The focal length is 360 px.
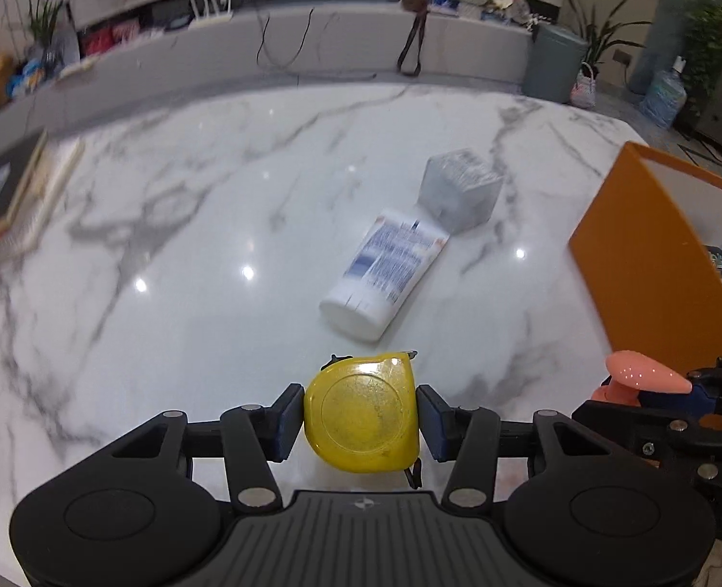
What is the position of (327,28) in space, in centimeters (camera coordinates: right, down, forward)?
(-14.3, -112.2, 121.3)

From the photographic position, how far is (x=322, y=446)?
5.14 inches

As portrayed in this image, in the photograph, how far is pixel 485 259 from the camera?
267 millimetres

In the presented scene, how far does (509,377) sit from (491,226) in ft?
0.445

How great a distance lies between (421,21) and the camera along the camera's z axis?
121.8 centimetres

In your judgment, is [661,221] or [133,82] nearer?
[661,221]

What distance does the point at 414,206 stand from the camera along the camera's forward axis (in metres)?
0.297

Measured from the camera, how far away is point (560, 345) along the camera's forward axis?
0.742 ft

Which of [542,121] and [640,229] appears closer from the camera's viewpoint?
[640,229]

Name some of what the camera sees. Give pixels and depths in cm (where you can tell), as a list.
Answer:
- white tube [385,275]: 22.2 cm
- white marble table [193,275]: 24.8 cm
- clear cube box [460,191]
- yellow tape measure [361,412]: 13.4 cm

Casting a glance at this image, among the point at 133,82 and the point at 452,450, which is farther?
the point at 133,82

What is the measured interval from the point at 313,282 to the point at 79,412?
0.196 m

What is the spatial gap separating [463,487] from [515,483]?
5.90 inches

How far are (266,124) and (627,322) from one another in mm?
402

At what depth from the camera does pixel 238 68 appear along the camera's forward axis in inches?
51.06

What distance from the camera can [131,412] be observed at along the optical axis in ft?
0.615

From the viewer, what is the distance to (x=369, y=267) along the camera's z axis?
0.225 m

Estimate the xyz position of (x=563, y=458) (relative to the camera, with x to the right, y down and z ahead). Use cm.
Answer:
(4.5, 3.6, 6.4)
